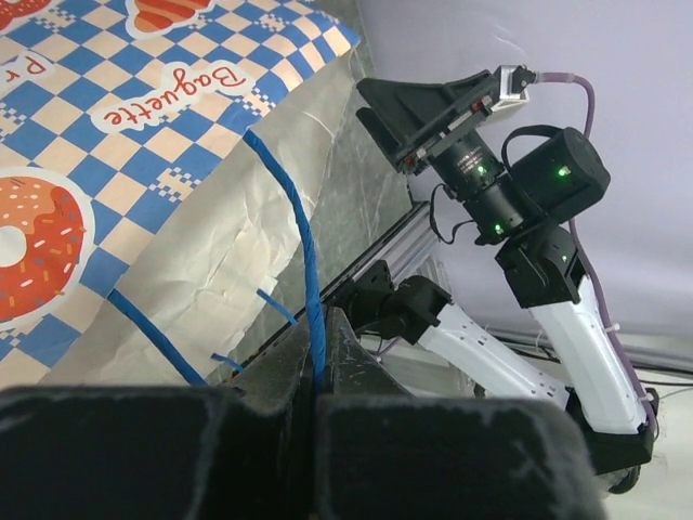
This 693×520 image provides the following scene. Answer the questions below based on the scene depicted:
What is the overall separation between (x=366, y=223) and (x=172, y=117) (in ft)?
1.823

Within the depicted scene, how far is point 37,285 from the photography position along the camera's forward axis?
12.1cm

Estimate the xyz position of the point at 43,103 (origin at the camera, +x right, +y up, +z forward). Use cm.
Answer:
(-10.4, 5.5, 14.4)

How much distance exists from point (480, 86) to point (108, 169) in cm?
34.5

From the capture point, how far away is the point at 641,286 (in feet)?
2.366

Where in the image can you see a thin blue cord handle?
[302, 228]

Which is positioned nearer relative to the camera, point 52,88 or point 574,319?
point 52,88

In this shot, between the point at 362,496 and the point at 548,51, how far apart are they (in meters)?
0.708

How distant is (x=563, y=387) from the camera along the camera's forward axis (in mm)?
530

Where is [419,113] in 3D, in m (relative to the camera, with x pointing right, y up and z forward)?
(0.070, 0.141, 0.399)

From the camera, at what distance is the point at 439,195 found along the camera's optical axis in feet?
2.717

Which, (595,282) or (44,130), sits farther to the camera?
(595,282)

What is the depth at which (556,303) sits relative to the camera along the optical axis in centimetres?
42.9

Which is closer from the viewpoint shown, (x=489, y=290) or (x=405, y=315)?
(x=405, y=315)

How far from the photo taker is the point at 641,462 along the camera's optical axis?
17.44 inches

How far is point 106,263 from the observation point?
5.11 inches

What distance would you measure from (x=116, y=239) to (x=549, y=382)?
544mm

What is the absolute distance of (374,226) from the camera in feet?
2.352
